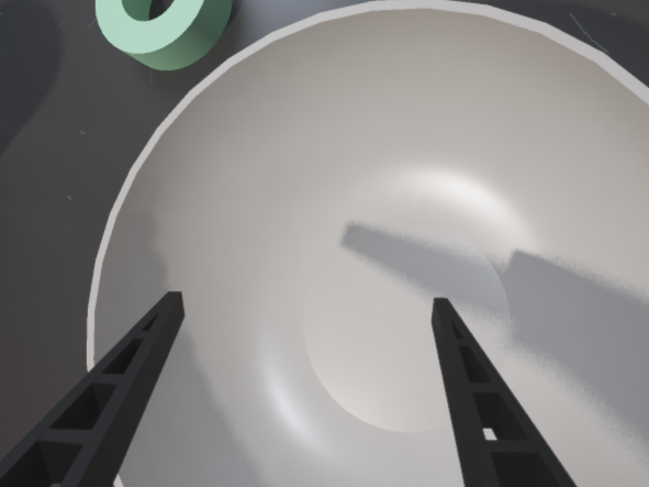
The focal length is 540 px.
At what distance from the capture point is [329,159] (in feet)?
0.682

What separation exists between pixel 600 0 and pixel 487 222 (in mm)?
89

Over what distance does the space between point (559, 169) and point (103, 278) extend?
0.157 m

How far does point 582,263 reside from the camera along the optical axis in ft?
0.567

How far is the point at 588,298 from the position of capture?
0.564 feet

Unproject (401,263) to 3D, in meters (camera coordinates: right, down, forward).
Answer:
(0.029, 0.007, 0.203)

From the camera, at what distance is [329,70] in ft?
0.610

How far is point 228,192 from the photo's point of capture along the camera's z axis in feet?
0.689

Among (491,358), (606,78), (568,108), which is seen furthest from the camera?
(491,358)

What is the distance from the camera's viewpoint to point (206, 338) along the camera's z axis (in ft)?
0.700

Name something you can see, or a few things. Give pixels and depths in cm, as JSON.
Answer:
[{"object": "bowl", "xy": [411, 208], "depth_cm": 20.3}]

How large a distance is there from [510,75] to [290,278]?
0.111 metres

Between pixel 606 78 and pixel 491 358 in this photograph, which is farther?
pixel 491 358

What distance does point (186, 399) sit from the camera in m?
0.205

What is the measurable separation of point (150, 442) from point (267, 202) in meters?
0.096

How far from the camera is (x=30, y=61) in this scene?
11.45 inches

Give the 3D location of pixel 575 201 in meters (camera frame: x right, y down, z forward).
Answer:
(0.080, -0.013, 0.170)

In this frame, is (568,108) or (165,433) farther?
(165,433)
